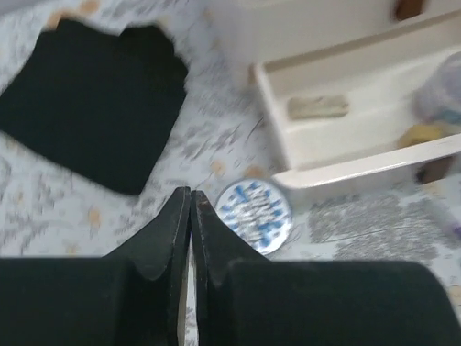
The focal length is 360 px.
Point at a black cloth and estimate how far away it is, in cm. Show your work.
Location: (93, 100)
Edge pixels: (56, 162), (125, 28)
Size in pixels = √((125 − 56)² + (162 − 28)²) = 151 px
Actual size ≈ 17.0 cm
Distance from the camera = focal length × actual size ÷ size in pixels = 360 × 17.0 ÷ 151 = 40.5 cm
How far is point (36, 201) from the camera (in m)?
0.391
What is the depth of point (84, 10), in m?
0.470
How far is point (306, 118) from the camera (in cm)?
37.7
